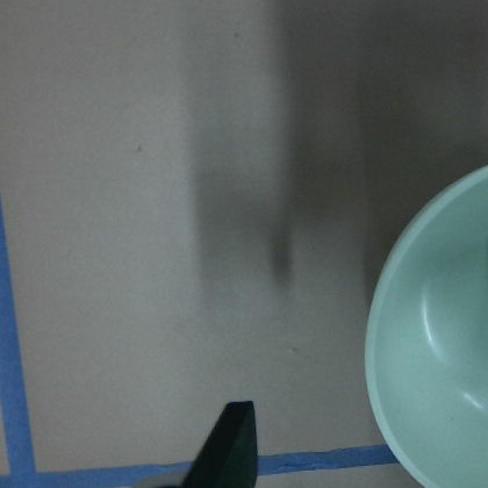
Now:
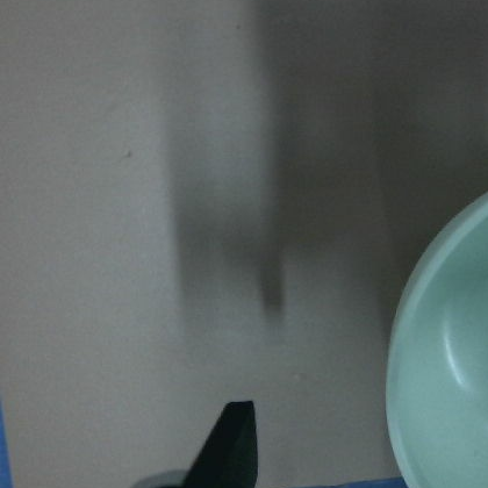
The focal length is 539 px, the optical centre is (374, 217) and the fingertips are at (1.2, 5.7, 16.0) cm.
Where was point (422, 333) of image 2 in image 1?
[402, 309]
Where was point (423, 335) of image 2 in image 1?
[403, 310]
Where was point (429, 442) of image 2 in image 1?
[407, 406]
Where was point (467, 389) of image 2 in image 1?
[445, 361]
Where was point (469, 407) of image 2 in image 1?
[446, 377]
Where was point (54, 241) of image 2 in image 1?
[71, 226]
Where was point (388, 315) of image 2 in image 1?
[373, 294]
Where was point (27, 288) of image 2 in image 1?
[46, 269]
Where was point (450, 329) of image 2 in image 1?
[428, 306]
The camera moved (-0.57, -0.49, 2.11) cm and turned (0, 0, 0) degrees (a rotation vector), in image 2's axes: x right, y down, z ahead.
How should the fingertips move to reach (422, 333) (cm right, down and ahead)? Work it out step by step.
In image 1: (402, 309)
Lens distortion: small
Without the rotation = (402, 309) rotated by (0, 0, 0) degrees = (402, 309)
Parallax in y = 309 - 333 = -24 px
Pixels from centre = 309 - 217 = 92 px
Depth = (focal length * move down - pixels from centre * move ahead) / parallax = (539 * (-0.49) - 92 * 2.11) / (-24) = (-264.11 - 194.12) / (-24) = -458.23 / (-24) = 19.1 cm
Right of the camera = (x - centre x) * depth / focal length = (422 - 374) * 19.1 / 539 = 1.7 cm
Down from the camera = (y - centre y) * depth / focal length = (333 - 217) * 19.1 / 539 = 4.1 cm
Offset = (right, down, depth) - fingertips = (1.7, 4.1, 19.1) - (1.2, 5.7, 16.0) = (0.5, -1.6, 3.1) cm
Between the fingers? no
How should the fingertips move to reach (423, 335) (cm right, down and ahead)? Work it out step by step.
In image 1: (403, 310)
Lens distortion: small
Without the rotation = (403, 310) rotated by (0, 0, 0) degrees = (403, 310)
Parallax in y = 310 - 335 = -25 px
Pixels from centre = 310 - 217 = 93 px
Depth = (focal length * move down - pixels from centre * move ahead) / parallax = (539 * (-0.49) - 93 * 2.11) / (-25) = (-264.11 - 196.23) / (-25) = -460.34 / (-25) = 18.4 cm
Right of the camera = (x - centre x) * depth / focal length = (423 - 374) * 18.4 / 539 = 1.7 cm
Down from the camera = (y - centre y) * depth / focal length = (335 - 217) * 18.4 / 539 = 4.0 cm
Offset = (right, down, depth) - fingertips = (1.7, 4.0, 18.4) - (1.2, 5.7, 16.0) = (0.5, -1.7, 2.4) cm
Between the fingers? no
